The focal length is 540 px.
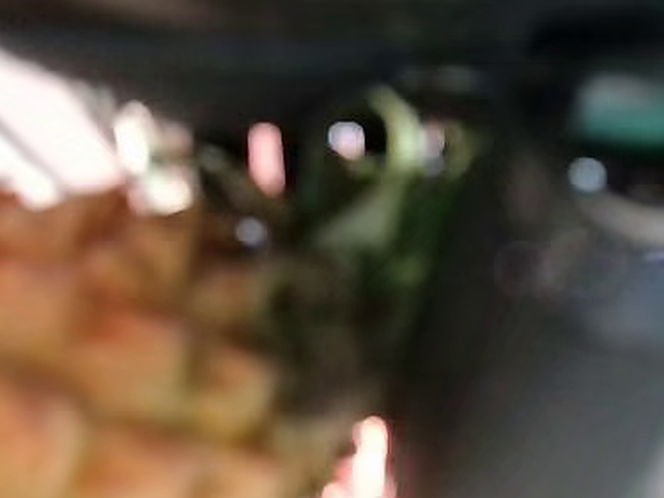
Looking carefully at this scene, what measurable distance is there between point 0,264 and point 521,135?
0.063m

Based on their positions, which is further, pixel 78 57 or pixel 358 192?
pixel 358 192

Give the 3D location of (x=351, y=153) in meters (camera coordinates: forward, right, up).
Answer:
(0.085, 0.003, 0.015)

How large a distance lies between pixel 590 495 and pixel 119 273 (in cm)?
6.6

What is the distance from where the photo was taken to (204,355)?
71 millimetres

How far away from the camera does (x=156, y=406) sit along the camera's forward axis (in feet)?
0.217

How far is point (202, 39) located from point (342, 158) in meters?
0.034

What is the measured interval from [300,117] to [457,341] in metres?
0.034

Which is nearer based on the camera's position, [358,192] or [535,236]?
[535,236]

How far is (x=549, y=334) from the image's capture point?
51 millimetres

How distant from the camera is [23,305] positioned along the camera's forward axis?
6.6 centimetres

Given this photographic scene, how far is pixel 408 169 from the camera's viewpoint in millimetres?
81

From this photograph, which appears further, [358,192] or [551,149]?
[358,192]

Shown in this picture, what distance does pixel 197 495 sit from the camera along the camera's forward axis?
67mm

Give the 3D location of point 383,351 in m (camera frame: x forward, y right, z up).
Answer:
(0.082, 0.008, -0.016)

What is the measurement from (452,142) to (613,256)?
0.082 feet

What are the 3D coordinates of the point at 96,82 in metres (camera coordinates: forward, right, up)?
(0.063, -0.026, 0.018)

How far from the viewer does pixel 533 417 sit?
0.184 ft

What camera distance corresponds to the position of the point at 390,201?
0.271ft

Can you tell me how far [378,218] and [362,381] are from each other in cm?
2.5

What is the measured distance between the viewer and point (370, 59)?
5.8 cm
